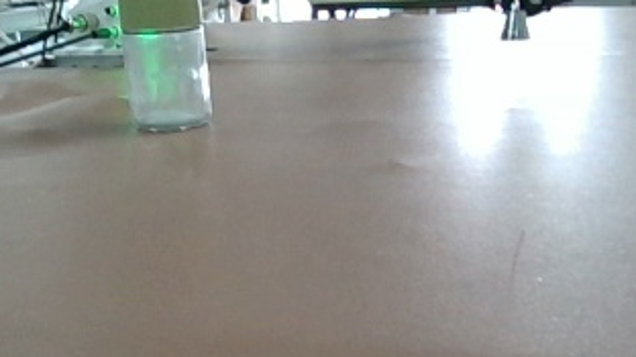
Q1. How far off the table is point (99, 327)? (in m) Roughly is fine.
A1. 0.00m.

